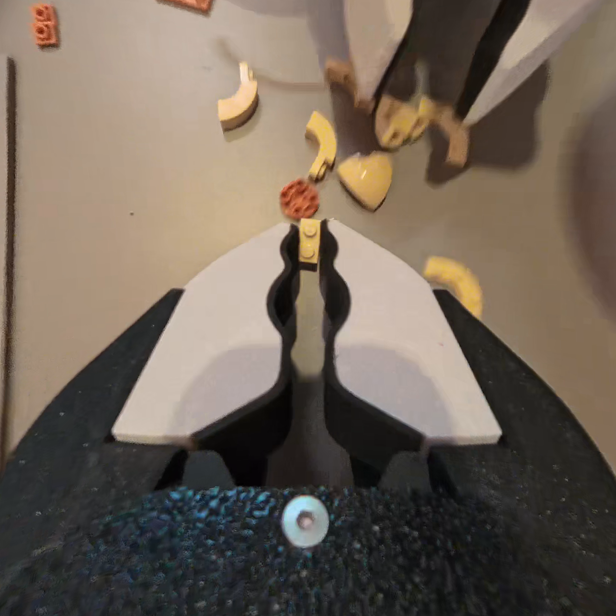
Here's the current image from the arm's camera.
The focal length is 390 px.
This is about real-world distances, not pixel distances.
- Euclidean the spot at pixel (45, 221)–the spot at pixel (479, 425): 16 cm
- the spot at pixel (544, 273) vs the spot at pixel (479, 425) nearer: the spot at pixel (479, 425)
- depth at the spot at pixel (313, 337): 15 cm
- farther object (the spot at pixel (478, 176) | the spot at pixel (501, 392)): the spot at pixel (478, 176)
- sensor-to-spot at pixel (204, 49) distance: 15 cm
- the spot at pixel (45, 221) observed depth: 14 cm
